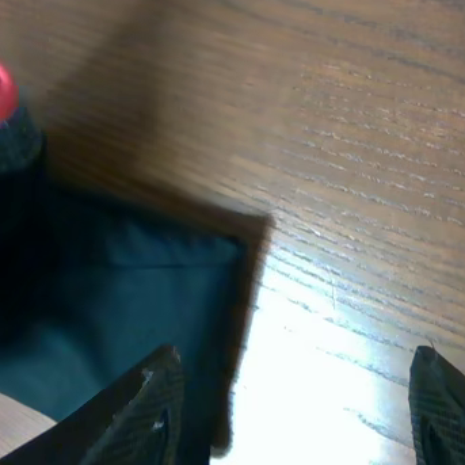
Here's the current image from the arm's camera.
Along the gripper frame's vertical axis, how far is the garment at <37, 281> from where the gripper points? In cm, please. Down: 8.3 cm.
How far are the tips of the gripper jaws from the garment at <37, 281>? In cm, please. 25.1 cm.
